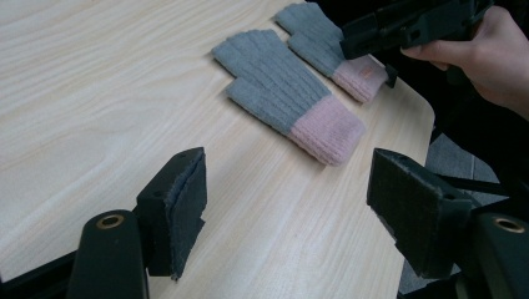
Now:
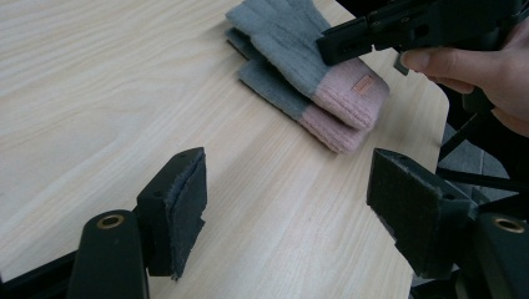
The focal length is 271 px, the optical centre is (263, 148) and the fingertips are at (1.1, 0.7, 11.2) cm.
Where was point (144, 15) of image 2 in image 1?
[133, 35]
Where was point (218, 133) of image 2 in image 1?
[208, 149]
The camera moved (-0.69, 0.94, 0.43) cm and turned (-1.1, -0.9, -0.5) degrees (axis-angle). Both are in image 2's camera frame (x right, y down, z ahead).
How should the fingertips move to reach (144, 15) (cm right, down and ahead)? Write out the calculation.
Same point in image 1: (133, 35)
Lens distortion: small
Corrected for the turn = (133, 35) rotated by (1.1, 0.9, 0.5) degrees = (138, 29)
Disparity in y = 29 - 15 = 14 px
Pixels from centre = 29 - 148 = -119 px
Depth = (focal length * move down - pixels from centre * move ahead) / disparity = (271 * 0.94 - (-119) * 0.43) / 14 = (254.74 - (-51.17)) / 14 = 305.91 / 14 = 21.9 cm
Right of the camera ≈ -9.7 cm
Down from the camera ≈ -10.9 cm
Offset = (right, down, depth) - fingertips = (-9.7, -10.9, 21.9) - (1.1, 0.7, 11.2) = (-10.8, -11.6, 10.7) cm
Between the fingers? no
